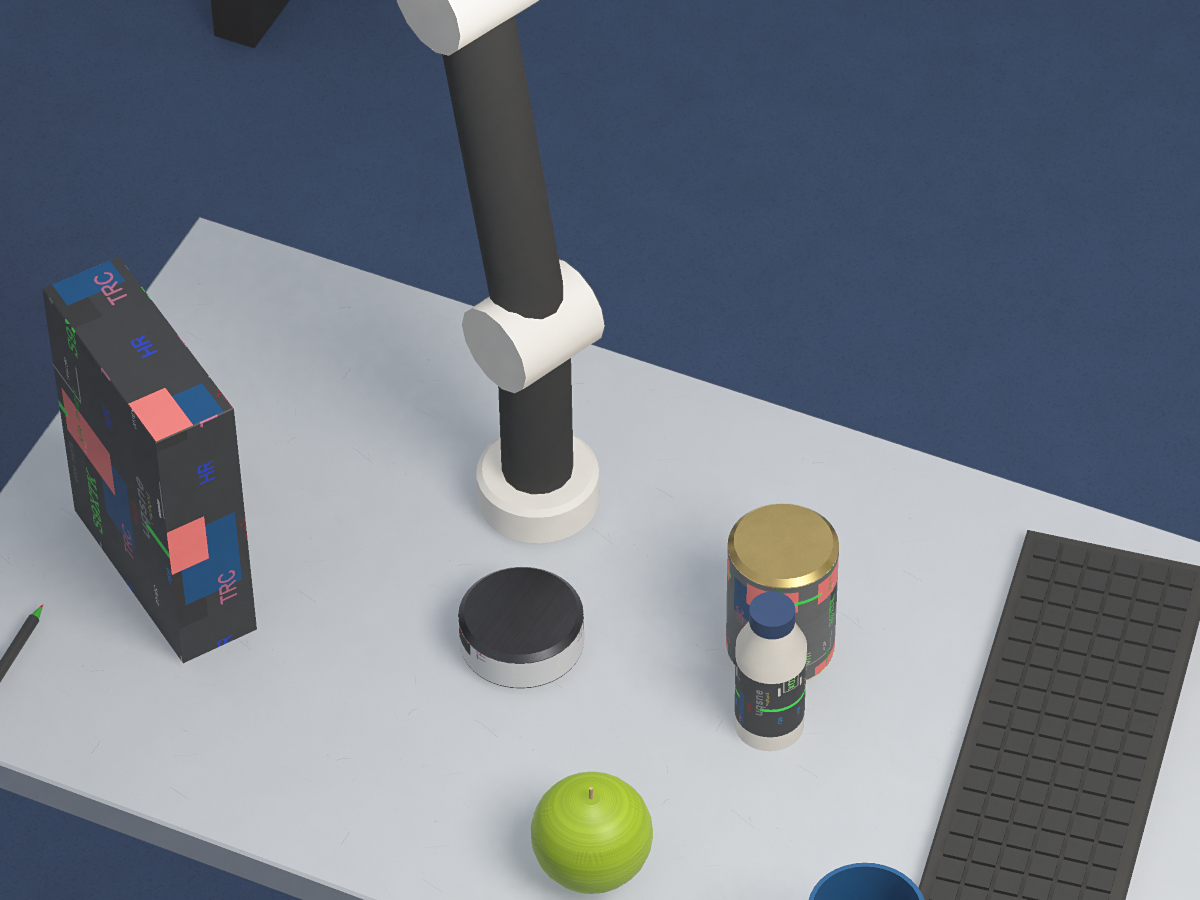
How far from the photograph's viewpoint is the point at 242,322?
3.29 m

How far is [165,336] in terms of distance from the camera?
2.98m

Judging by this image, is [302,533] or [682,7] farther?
[682,7]

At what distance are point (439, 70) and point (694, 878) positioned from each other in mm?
1602

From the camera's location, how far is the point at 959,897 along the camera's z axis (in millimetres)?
2924

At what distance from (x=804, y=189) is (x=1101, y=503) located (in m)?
0.47

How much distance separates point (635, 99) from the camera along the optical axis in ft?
14.34

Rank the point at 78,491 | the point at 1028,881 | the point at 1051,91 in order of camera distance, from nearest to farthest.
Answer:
the point at 1028,881, the point at 78,491, the point at 1051,91

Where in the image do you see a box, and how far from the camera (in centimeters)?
(151, 458), 293.6 centimeters

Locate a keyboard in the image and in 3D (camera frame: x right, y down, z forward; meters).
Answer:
(1067, 726), at (0.311, 0.184, 3.017)

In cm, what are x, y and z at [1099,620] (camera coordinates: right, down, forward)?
(33.9, 11.6, 307.8)

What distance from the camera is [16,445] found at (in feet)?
13.38

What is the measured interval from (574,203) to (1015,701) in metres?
1.34

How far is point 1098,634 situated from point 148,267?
1418 mm

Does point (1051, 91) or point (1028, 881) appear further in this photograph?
point (1051, 91)

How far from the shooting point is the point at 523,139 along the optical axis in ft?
9.59

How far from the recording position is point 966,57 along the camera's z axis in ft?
14.46

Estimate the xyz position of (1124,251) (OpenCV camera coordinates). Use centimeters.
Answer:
(48.9, -18.5, 422.8)

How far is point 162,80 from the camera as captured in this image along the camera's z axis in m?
4.40
